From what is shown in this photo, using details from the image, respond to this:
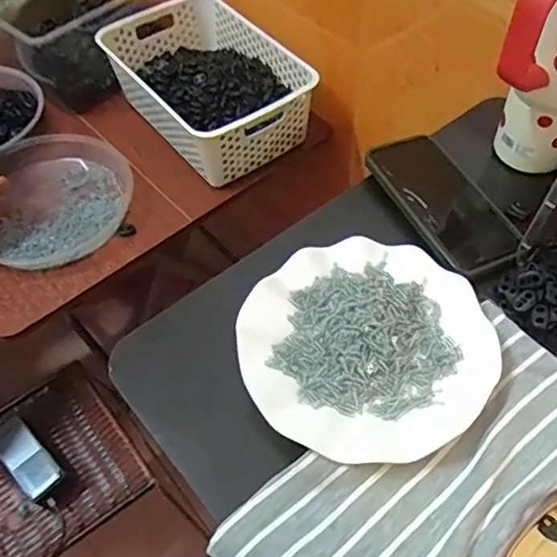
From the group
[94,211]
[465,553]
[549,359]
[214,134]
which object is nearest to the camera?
[465,553]

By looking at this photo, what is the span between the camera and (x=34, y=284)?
755 millimetres

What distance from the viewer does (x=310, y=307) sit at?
1.456 ft

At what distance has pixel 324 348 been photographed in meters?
0.418

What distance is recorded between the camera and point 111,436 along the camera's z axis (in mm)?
834

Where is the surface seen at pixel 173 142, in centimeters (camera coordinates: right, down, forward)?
(-15.6, -20.3, 85.6)

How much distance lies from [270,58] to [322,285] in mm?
547

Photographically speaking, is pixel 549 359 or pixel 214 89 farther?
pixel 214 89

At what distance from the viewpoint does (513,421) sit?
38.7 centimetres

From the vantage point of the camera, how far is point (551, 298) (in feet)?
1.414

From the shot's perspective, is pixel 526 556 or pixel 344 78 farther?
pixel 344 78

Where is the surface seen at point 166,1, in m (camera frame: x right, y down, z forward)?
(-0.178, -0.445, 0.931)

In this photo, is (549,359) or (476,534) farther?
(549,359)

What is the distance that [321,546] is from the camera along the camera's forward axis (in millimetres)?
350

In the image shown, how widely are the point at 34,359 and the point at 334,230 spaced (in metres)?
0.957

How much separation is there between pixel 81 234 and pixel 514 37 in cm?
59.9

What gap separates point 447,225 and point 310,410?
33.6cm

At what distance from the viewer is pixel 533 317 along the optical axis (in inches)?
16.93

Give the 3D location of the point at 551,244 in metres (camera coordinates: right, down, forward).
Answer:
(0.221, -0.027, 0.444)

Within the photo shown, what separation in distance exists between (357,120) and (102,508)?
669mm

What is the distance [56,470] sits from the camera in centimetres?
78.3

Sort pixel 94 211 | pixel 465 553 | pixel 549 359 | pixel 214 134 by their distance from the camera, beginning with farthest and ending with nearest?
pixel 94 211 > pixel 214 134 > pixel 549 359 > pixel 465 553

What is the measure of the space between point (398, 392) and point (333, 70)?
58.1 cm
